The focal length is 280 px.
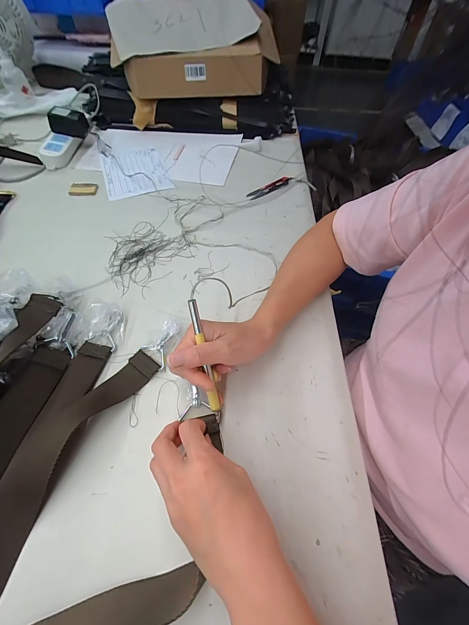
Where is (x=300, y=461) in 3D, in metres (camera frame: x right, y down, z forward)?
(0.071, 0.161, 0.296)

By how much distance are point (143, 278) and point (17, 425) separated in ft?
0.82

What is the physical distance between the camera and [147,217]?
1.783 feet

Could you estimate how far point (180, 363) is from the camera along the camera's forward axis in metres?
0.27

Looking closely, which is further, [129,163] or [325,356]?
[129,163]

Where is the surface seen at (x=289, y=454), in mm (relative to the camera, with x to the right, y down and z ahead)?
(60, 156, 300)

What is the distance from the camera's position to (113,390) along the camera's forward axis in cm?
33.0

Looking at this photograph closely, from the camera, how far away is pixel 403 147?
129.9 centimetres

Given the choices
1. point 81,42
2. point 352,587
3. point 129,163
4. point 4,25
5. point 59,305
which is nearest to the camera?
point 352,587

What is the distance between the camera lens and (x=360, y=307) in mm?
914

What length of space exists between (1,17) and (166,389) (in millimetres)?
1151

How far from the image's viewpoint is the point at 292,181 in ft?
2.04

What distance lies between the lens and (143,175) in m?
0.61

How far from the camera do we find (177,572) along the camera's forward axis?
0.24 metres

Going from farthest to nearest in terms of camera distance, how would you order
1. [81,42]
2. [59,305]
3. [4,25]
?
[81,42], [4,25], [59,305]

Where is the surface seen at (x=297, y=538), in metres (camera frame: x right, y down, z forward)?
(0.059, 0.213, 0.259)

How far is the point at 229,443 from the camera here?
1.008 ft

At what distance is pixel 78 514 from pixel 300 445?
23.5cm

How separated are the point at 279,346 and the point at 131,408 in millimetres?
202

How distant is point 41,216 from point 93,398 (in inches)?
17.16

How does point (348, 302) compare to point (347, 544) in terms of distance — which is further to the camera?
point (348, 302)

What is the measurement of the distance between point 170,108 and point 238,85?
197mm

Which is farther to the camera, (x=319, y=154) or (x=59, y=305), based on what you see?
(x=319, y=154)
